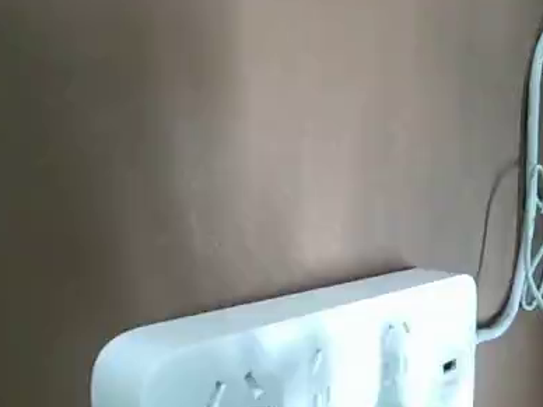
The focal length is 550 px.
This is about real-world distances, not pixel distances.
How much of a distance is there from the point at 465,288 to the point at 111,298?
16.3cm

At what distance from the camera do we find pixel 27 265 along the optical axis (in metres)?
0.138

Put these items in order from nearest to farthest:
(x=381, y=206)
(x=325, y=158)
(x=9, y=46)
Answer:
(x=9, y=46) < (x=325, y=158) < (x=381, y=206)

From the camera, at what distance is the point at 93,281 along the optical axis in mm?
150

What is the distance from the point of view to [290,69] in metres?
0.205

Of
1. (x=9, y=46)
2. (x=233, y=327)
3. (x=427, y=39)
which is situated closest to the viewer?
(x=9, y=46)

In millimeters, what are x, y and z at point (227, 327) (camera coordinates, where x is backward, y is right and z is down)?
(-157, -13, 37)

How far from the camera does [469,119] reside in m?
0.310

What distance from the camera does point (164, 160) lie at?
167 millimetres

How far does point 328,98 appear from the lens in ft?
0.725

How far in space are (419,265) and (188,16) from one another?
0.167m

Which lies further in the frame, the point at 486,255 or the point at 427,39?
the point at 486,255

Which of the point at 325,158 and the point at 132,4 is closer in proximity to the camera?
the point at 132,4

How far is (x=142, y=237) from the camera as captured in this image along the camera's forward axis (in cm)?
16.1

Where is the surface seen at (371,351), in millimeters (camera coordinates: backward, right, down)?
(-194, 37, 55)

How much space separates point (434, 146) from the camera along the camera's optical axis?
0.925 ft

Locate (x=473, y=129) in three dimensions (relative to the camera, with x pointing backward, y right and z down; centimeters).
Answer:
(-31.5, 11.8, -4.3)

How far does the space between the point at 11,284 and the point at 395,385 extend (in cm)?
14.2

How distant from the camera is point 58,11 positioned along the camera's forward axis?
14.5cm

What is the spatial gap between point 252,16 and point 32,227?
0.102 m

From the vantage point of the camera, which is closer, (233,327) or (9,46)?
(9,46)

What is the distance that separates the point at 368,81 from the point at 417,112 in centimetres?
4.2

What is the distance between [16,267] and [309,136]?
0.117m
